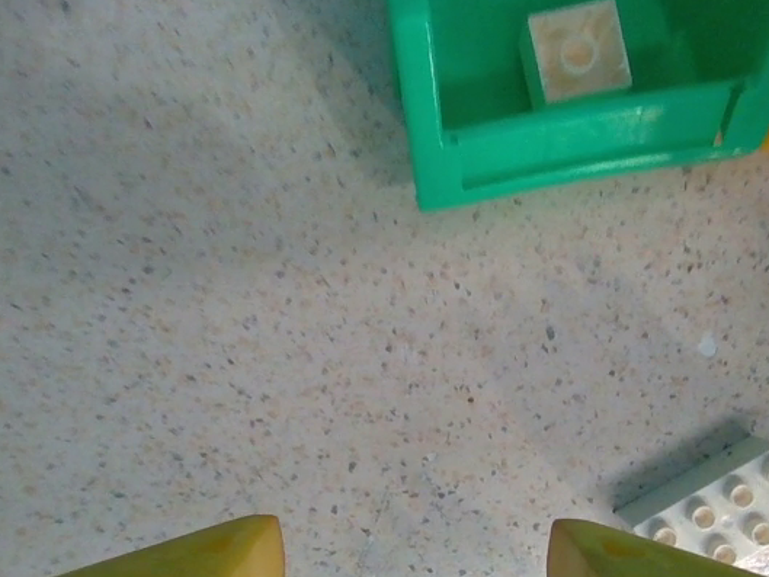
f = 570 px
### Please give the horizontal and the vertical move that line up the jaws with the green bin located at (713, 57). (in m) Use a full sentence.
The move is 0.103 m to the right and 0.072 m up.

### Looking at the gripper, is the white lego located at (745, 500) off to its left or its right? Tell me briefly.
Right!

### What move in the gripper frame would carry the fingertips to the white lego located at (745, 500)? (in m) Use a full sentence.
Move 0.120 m to the right, 0.072 m down and 0.090 m forward.

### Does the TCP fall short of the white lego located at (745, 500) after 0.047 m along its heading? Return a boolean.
true

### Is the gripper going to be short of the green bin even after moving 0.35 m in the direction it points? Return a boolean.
false

